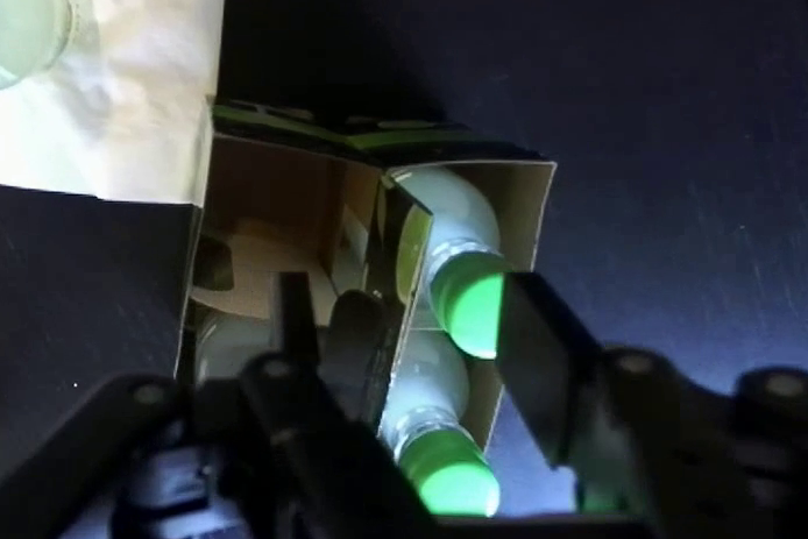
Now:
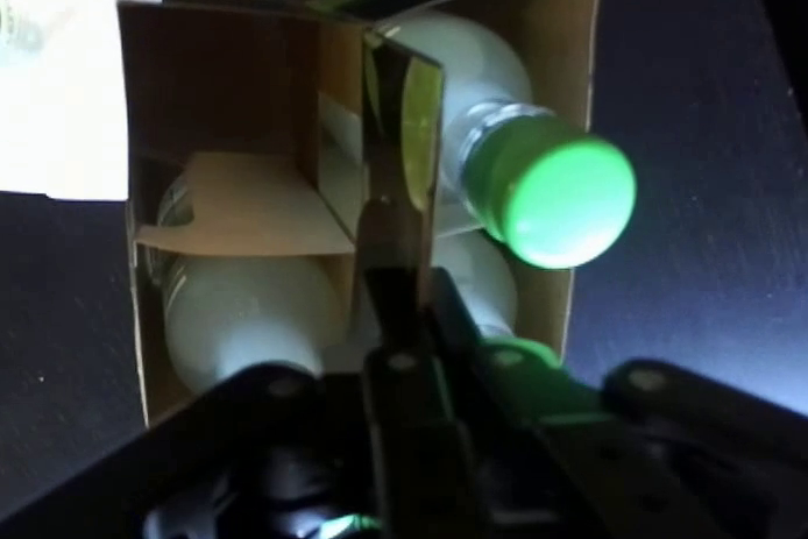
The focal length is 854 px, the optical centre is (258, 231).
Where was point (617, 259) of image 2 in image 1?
[662, 291]
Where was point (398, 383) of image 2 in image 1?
on the gripper
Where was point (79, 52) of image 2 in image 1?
[137, 55]
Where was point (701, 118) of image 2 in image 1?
[752, 148]
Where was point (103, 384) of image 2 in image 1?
hidden
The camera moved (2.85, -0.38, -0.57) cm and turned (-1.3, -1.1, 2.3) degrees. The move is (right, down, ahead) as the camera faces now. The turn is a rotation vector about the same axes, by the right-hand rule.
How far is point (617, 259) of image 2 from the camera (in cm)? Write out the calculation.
In image 1: (662, 291)
Lens distortion: small
Without the rotation = (662, 291) rotated by (1.3, 1.1, -2.3) degrees = (683, 255)
Parallax in x = 683 - 617 = 66 px
Pixels from centre = 683 - 258 = 425 px
Depth = (focal length * move right - pixels from centre * move ahead) / parallax = (854 * 2.85 - 425 * (-0.57)) / 66 = (2433.9 - (-242.25)) / 66 = 2676.15 / 66 = 40.5 cm
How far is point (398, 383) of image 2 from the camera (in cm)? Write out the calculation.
In image 1: it moves with the camera, so can't triangulate
Depth: about 12.3 cm
